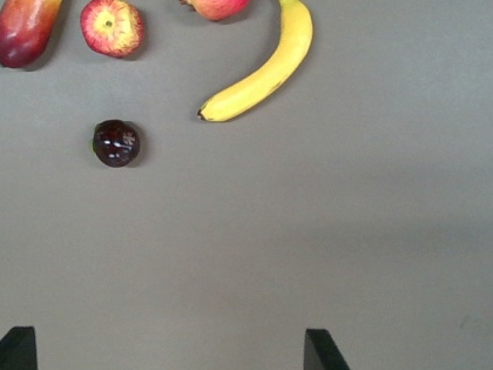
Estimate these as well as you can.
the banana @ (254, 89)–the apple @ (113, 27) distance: 18 centimeters
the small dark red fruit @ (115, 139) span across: 6 centimeters
